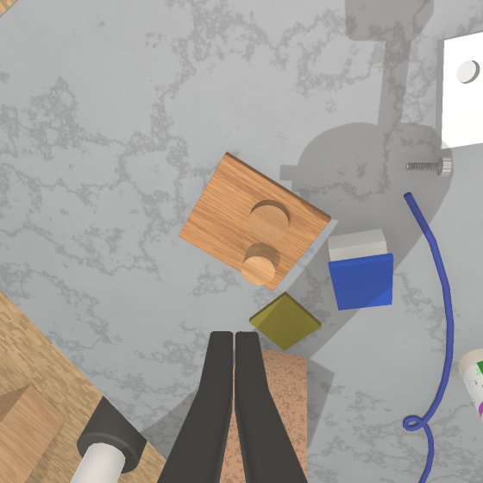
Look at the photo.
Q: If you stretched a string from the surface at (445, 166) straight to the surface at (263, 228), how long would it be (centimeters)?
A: 14.5 cm
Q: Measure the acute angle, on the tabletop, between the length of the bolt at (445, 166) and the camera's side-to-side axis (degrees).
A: 2 deg
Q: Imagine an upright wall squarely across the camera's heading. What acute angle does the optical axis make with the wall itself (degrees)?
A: 30 deg
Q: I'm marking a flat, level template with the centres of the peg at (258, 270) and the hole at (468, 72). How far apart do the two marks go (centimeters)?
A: 20.6 cm
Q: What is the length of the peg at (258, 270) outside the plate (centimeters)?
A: 2.4 cm
